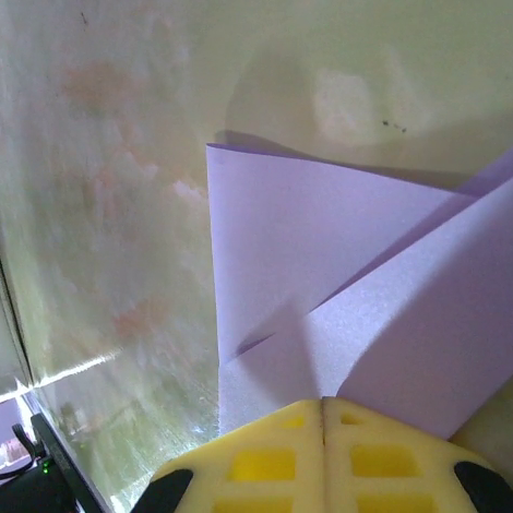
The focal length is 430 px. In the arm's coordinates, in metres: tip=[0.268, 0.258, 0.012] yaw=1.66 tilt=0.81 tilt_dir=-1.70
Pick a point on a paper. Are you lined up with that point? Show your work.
Paper: at (417, 343)
Where the gripper would land if lowered straight down: (330, 413)
Gap right in the picture: about 0.021 m
Gap up in the picture: about 0.026 m
Picture right, in the arm's axes = (cos(yaw), sin(yaw)) = (cos(1.66), sin(1.66)) = (-0.089, 0.996)
Picture up, in the arm's axes = (-sin(yaw), cos(yaw)) = (-0.996, -0.089)
Move = gap right * picture right + gap up * picture up = 0.021 * (-0.089, 0.996) + 0.026 * (-0.996, -0.089) = (-0.028, 0.019) m
Target = tip + move = (0.268, 0.258) + (-0.028, 0.019) = (0.240, 0.277) m
Length of the move = sqrt((-0.028)^2 + 0.019^2) = 0.034 m
Lined up (within 0.02 m)? 0.034 >= 0.02, so no
